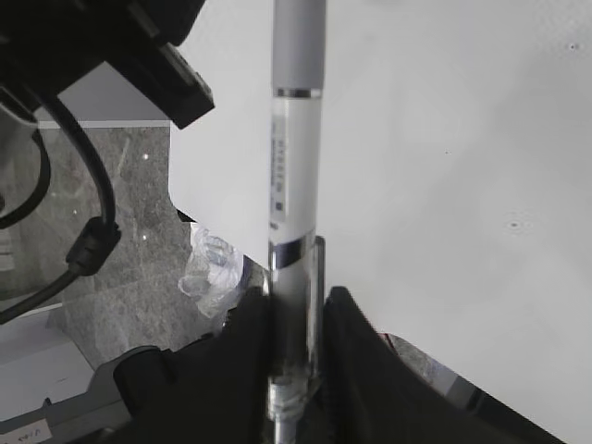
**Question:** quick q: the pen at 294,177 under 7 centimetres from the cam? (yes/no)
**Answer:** no

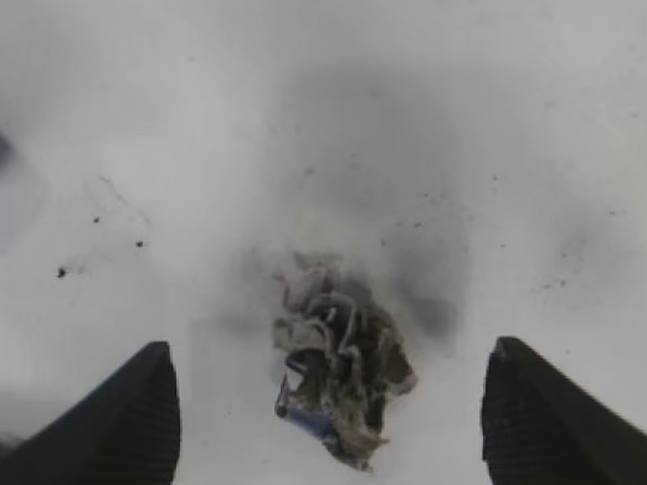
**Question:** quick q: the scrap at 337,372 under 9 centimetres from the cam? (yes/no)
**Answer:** no

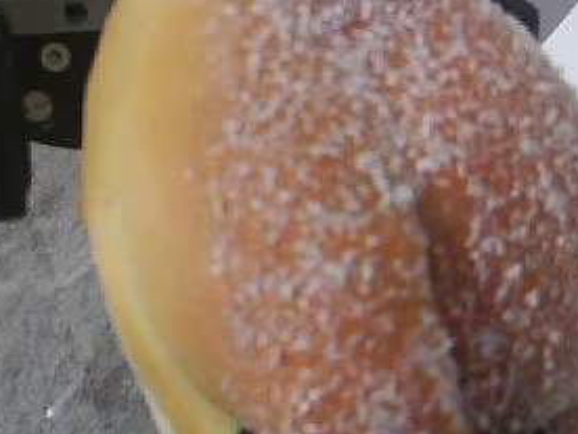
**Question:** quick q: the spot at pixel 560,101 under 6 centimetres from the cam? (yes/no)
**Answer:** no

